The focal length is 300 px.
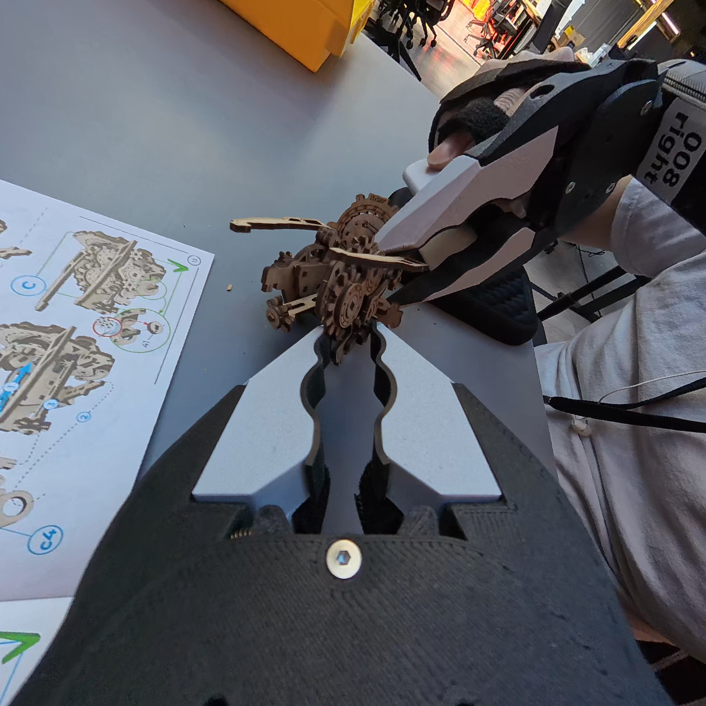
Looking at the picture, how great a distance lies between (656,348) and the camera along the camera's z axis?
268 mm

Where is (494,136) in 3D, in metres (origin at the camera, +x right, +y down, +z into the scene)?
(0.062, -0.094, 0.129)

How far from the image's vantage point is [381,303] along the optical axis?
0.155m

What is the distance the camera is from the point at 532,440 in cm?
23.8

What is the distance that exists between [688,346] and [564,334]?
6.996ft

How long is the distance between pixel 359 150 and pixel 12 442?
0.329 m

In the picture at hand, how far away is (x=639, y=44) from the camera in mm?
4248

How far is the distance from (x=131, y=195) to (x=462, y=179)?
17.1 cm

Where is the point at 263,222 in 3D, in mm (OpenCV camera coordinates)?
(-39, -57, 130)

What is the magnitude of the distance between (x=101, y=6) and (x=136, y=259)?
21.8cm

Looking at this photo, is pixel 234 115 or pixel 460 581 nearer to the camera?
pixel 460 581

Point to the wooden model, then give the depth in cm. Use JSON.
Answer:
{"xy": [336, 282], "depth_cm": 12.1}

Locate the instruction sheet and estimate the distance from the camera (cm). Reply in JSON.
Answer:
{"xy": [76, 343], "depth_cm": 12.2}

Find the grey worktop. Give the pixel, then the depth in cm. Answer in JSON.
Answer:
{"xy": [153, 134], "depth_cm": 18.4}

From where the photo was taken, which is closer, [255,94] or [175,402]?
[175,402]

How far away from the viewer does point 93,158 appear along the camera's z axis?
0.159 meters

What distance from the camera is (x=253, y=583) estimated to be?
0.155ft

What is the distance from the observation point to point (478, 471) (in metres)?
0.068

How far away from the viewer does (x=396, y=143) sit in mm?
344

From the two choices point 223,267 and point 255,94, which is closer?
point 223,267
